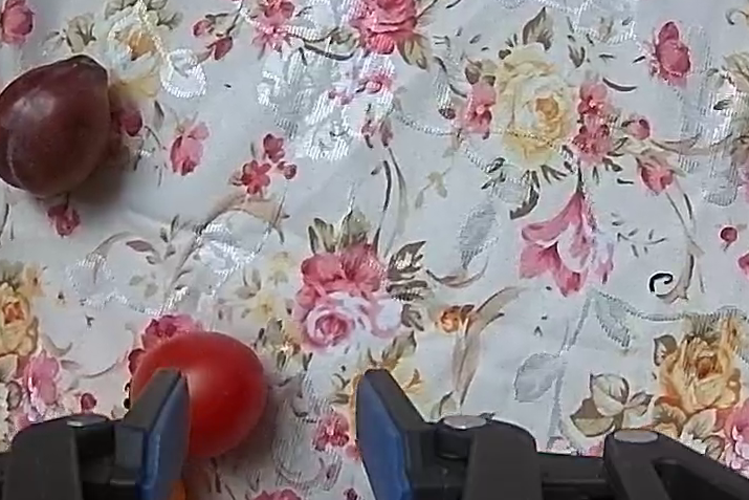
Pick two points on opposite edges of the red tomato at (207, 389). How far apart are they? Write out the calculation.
Real size: about 3.2 cm
Edges: (164, 341), (249, 434)
Size in pixels = sqrt((249 - 164)^2 + (434 - 341)^2) = 126 px
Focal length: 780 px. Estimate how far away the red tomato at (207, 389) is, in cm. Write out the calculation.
Distance = focal length * real size / size in pixels = 780 * 3.2 / 126 = 19.8 cm
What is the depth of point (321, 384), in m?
0.21
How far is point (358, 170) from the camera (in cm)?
21.5
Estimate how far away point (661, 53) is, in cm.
20.3
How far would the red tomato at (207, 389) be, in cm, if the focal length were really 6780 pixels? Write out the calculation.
Distance = focal length * real size / size in pixels = 6780 * 3.2 / 126 = 172.2 cm
